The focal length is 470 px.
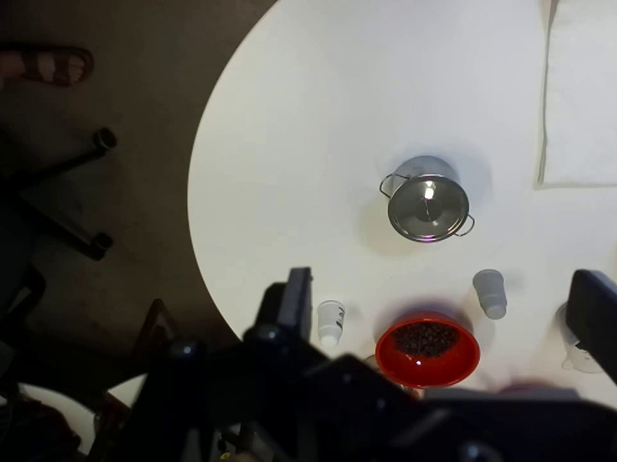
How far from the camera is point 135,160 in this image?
1657 mm

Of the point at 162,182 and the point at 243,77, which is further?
the point at 162,182

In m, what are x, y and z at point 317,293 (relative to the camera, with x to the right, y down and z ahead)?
(0.015, 0.104, 0.784)

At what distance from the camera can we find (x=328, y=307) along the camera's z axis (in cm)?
78.2

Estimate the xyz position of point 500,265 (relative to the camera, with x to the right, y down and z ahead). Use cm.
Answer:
(28.9, 5.2, 68.6)

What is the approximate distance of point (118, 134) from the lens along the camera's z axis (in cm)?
160.5

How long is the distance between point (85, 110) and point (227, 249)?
1070 mm

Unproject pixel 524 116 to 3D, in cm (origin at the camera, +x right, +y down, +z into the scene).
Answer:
(26.3, -14.0, 55.5)

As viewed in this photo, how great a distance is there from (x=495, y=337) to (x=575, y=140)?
361mm

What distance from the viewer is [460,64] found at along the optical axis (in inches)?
21.14

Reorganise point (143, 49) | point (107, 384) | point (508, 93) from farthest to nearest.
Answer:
point (107, 384) > point (143, 49) > point (508, 93)

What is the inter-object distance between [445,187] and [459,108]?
10.2 centimetres

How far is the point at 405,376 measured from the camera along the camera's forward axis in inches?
31.68

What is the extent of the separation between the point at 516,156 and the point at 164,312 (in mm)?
1783

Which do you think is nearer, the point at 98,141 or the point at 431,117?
the point at 431,117

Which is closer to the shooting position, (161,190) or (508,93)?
(508,93)

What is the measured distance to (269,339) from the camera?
11.3 cm

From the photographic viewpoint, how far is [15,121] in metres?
1.634

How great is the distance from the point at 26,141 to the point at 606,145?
1.732m

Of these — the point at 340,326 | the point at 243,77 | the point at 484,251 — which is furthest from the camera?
the point at 340,326

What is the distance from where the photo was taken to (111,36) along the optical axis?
1.418 meters

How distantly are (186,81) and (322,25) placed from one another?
40.04 inches

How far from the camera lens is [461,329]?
28.45 inches
